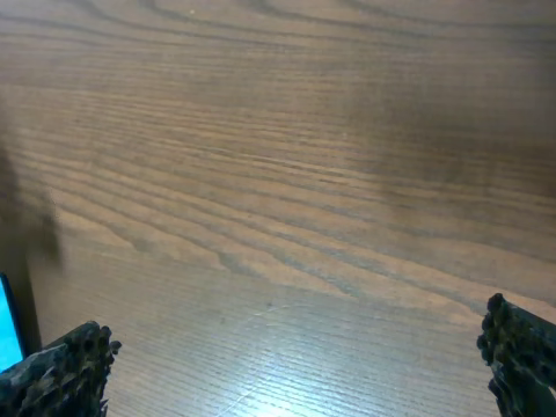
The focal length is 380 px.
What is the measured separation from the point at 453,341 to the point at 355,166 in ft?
0.439

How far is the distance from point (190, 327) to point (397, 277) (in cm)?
15.9

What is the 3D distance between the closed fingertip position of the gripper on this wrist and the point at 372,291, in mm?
175

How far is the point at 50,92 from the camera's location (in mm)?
386

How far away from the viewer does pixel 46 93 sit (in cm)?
38.7

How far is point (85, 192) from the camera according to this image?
1.133 ft

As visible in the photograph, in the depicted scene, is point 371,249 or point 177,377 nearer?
point 371,249

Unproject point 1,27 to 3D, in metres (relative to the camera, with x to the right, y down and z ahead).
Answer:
(-0.319, -0.209, 0.431)

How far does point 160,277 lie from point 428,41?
0.278 m

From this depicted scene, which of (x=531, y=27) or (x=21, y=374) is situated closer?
(x=21, y=374)

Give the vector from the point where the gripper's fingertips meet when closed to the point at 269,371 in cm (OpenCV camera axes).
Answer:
(-0.7, 8.0, 17.0)

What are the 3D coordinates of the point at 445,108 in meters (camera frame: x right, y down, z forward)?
(0.120, -0.072, 0.267)

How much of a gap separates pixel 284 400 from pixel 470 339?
0.422ft

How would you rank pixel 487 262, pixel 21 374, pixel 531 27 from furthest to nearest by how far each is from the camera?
pixel 531 27
pixel 487 262
pixel 21 374

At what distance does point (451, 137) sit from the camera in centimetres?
26.2

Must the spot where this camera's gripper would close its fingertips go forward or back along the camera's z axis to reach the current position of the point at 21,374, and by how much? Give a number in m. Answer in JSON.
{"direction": "back", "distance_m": 0.025}

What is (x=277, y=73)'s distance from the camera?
0.312 meters

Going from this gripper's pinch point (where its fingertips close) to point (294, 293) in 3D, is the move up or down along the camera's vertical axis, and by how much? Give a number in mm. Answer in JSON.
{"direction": "down", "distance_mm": 27}

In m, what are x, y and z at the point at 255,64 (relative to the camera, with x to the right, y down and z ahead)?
(-0.019, -0.123, 0.321)

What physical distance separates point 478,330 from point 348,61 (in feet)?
0.703

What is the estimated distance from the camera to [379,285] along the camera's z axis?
0.838 feet

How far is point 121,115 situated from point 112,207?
0.292 feet

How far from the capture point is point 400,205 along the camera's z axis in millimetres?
262

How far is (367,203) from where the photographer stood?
269 millimetres

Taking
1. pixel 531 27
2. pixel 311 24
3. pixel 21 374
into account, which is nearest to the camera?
pixel 21 374

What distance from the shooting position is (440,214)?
25.3 centimetres

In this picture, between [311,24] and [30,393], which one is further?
[311,24]
